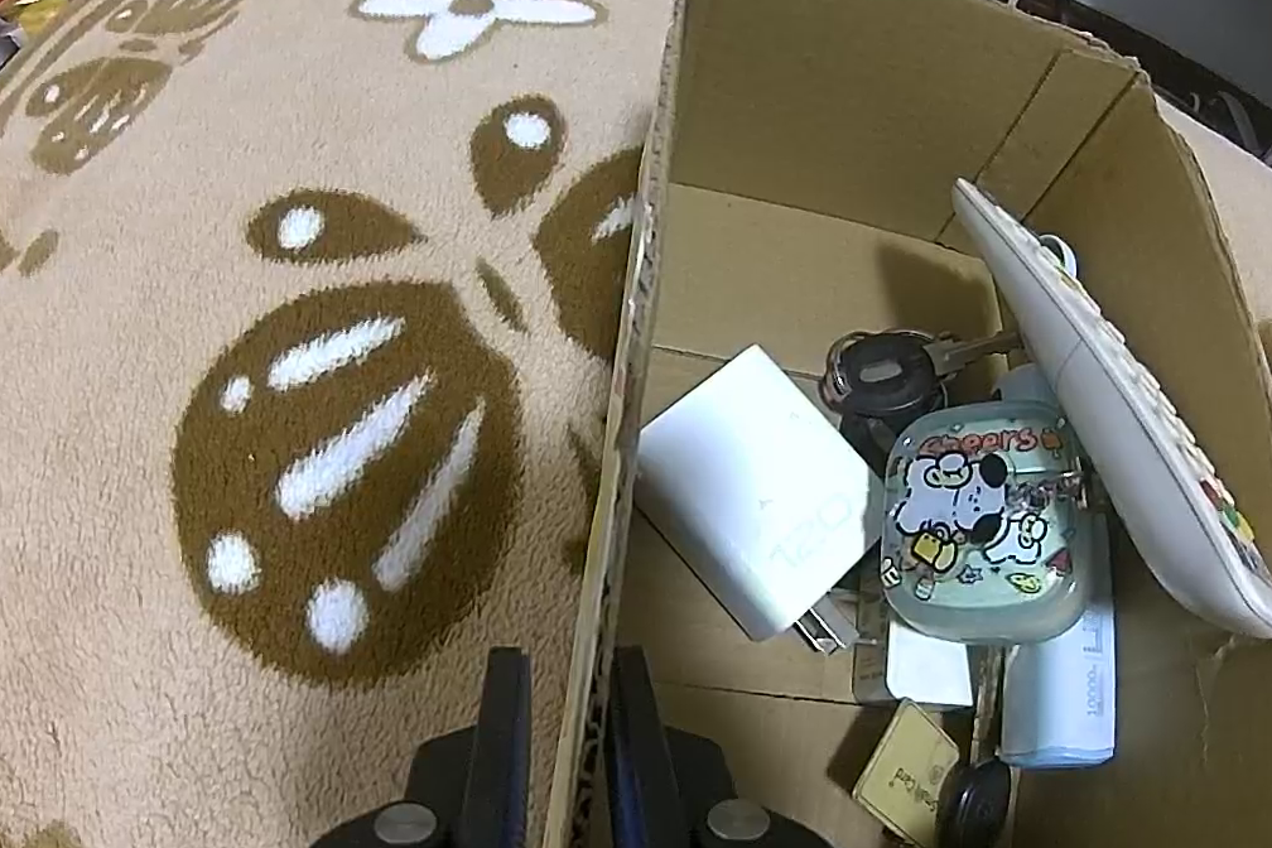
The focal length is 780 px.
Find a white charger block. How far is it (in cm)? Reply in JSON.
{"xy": [750, 488], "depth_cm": 18.9}
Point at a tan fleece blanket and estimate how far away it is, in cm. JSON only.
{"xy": [94, 432], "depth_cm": 22.3}
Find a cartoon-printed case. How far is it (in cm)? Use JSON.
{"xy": [983, 533], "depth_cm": 15.5}
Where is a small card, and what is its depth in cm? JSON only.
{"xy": [907, 785], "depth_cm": 17.4}
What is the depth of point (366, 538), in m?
0.209
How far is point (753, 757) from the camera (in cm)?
18.8
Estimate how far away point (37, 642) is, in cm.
19.7
